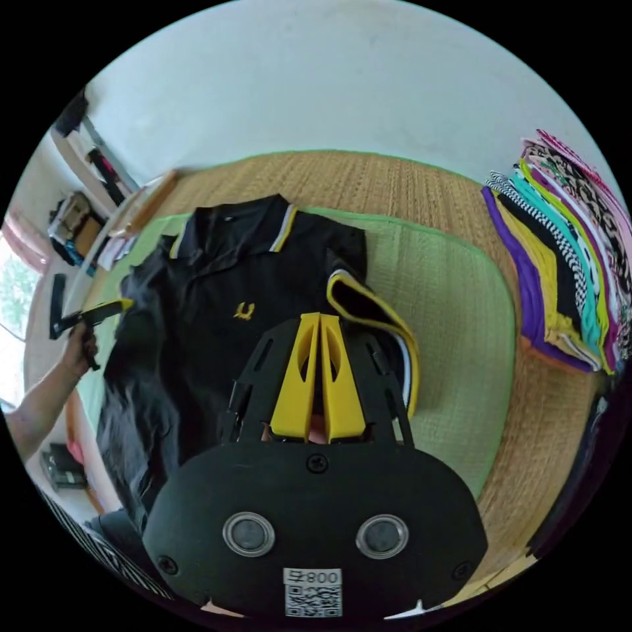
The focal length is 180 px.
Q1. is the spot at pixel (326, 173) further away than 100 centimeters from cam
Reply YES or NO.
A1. NO

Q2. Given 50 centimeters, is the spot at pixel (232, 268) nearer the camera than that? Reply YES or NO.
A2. YES

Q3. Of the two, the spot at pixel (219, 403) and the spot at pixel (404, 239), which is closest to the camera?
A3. spot at pixel (219, 403)

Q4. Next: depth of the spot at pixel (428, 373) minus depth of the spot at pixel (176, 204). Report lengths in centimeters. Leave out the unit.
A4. -28.7

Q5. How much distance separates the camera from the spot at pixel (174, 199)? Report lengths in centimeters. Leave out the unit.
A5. 53.5

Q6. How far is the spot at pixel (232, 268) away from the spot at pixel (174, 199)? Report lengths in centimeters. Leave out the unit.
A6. 64.5

